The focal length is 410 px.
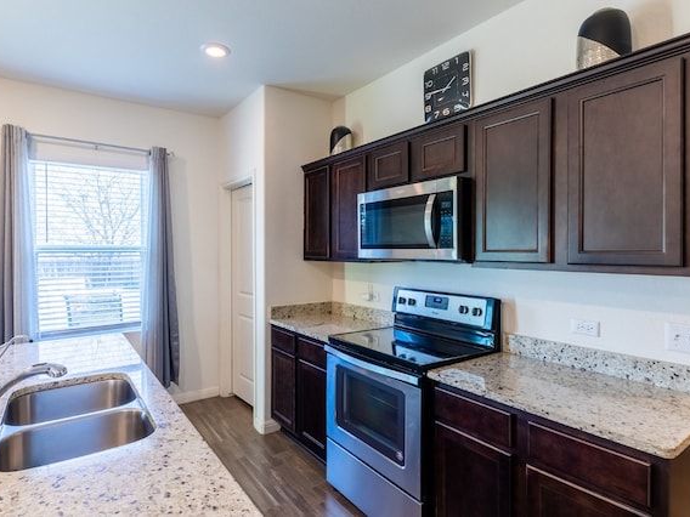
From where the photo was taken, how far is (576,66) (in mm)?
1929

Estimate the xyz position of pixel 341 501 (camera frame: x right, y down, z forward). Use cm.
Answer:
(-2, 143, 243)

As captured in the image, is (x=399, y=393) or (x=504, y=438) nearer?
(x=504, y=438)

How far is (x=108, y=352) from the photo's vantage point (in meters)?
2.15

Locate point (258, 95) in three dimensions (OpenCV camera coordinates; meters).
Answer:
(-0.72, -1.35, 3.39)

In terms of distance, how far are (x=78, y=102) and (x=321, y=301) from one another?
264 centimetres

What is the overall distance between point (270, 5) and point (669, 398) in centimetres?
256

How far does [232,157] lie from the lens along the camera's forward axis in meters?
3.88

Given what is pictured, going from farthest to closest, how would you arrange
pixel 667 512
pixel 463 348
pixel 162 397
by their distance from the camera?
pixel 463 348 → pixel 162 397 → pixel 667 512

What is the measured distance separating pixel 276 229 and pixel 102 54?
5.51 ft

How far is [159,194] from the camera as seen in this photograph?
12.0 feet

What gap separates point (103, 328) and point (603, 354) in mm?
3660

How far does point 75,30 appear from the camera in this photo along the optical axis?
2.42 m

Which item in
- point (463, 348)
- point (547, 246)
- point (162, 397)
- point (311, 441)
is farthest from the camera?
point (311, 441)

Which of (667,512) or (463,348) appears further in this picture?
(463,348)

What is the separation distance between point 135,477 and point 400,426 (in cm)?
133

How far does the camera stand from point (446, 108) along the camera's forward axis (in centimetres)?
261

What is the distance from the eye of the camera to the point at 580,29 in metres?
1.85

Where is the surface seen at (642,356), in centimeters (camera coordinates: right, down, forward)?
(125, 41, 178)

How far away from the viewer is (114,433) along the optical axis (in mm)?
1485

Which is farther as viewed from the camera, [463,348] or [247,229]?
[247,229]

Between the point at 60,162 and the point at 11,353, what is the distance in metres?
1.84

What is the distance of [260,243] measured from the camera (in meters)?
3.34
